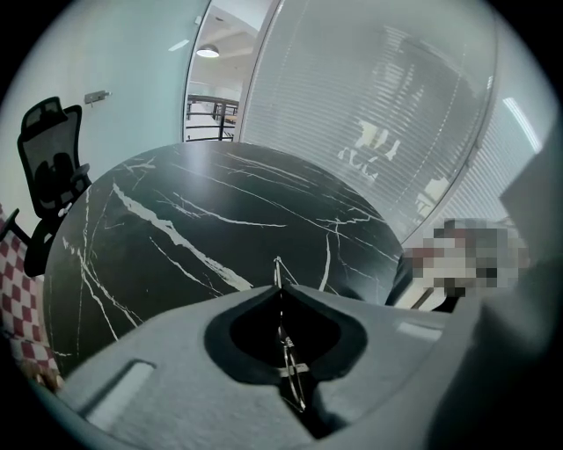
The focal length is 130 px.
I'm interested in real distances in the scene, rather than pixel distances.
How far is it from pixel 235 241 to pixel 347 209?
0.299m

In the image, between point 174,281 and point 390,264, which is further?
point 390,264

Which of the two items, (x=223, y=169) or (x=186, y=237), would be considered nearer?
(x=186, y=237)

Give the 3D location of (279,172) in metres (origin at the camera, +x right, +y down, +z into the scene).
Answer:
(-0.006, -0.148, 0.375)

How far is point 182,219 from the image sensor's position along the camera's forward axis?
0.166 metres

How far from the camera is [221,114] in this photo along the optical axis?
160.3 centimetres

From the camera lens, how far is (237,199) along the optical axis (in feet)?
0.769

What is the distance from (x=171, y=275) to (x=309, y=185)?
1.204ft

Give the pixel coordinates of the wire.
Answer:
[288, 356]

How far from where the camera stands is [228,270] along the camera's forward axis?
0.140m

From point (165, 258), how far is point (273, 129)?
2.439ft

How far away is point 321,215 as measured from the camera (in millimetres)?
274

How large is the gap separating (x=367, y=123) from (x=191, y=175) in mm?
653

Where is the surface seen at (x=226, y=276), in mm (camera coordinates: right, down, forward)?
(-61, 59, 134)

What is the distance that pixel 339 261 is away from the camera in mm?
196

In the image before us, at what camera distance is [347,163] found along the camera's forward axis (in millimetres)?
532

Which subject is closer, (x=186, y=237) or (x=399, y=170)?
(x=186, y=237)

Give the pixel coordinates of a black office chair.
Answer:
(48, 163)

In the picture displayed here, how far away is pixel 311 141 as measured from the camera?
1.849 ft
